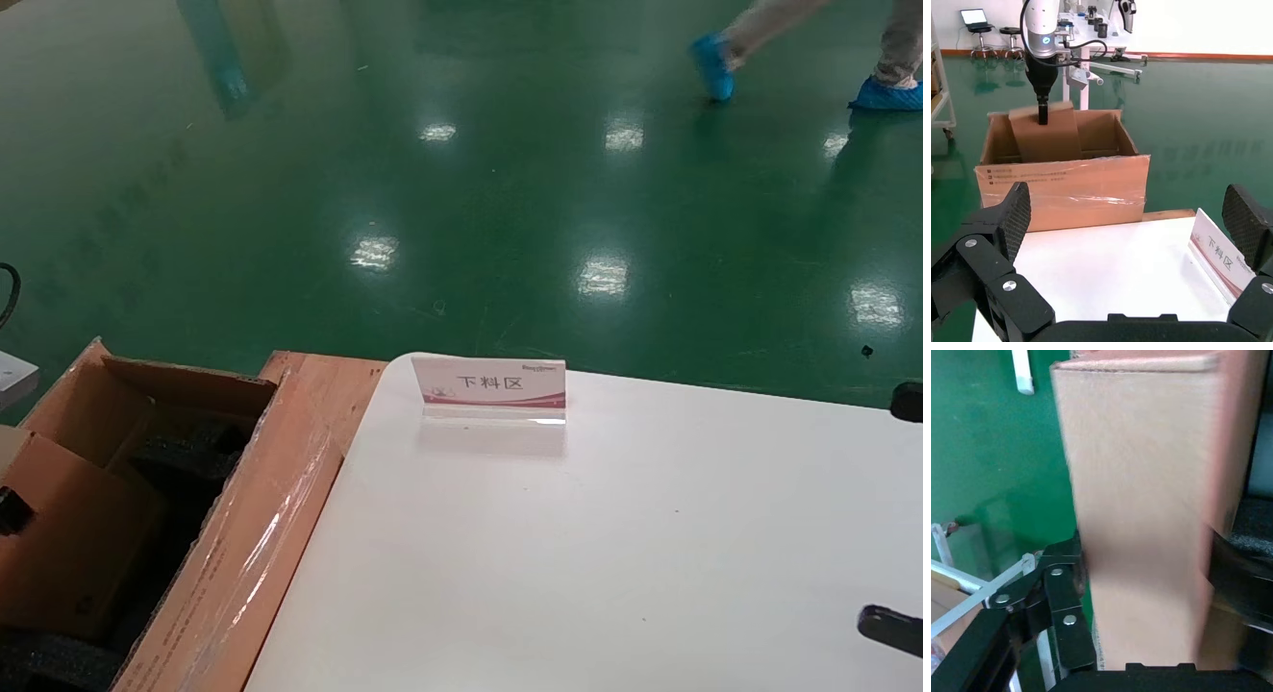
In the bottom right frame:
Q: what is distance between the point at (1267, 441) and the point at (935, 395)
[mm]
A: 1604
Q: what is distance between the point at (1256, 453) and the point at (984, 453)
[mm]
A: 1431
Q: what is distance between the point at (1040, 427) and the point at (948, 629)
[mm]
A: 823
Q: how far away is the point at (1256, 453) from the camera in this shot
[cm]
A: 34.1
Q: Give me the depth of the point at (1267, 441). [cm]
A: 33.1
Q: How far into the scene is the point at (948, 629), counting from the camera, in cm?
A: 106.9
